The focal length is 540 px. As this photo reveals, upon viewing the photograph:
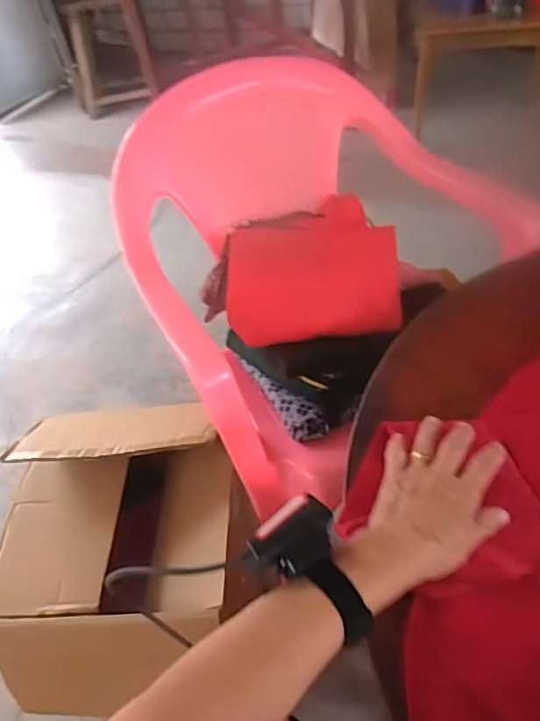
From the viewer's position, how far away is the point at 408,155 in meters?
0.837

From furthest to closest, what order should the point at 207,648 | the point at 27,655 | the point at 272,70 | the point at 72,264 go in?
the point at 72,264 > the point at 272,70 > the point at 27,655 > the point at 207,648

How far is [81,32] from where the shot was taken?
2.170 meters

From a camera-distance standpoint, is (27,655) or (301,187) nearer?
(27,655)

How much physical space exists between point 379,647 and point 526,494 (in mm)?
183

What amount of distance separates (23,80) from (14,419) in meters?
1.769

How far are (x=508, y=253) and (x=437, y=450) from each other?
1.376ft

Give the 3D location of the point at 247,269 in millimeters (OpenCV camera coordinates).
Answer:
(-32, -130, 768)

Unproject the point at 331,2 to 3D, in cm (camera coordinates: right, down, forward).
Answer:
(19.5, -113.1, 169.3)

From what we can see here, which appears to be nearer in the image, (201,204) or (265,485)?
(265,485)

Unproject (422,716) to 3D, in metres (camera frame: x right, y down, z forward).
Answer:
(0.106, 0.248, 0.373)

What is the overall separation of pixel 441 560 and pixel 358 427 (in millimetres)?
177

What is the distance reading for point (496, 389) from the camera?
54.4 cm

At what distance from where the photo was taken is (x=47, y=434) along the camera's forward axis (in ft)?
2.635

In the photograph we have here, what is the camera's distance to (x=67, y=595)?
0.698 metres

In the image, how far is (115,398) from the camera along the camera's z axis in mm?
1307

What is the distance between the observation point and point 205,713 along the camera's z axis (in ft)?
0.956

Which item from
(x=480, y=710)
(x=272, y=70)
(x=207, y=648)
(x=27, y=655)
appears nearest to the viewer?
(x=207, y=648)

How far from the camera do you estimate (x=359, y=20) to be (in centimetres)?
174.7

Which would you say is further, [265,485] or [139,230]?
[139,230]

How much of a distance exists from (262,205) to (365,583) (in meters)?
0.652

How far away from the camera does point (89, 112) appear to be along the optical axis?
2319 millimetres

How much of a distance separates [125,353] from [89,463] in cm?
65.6
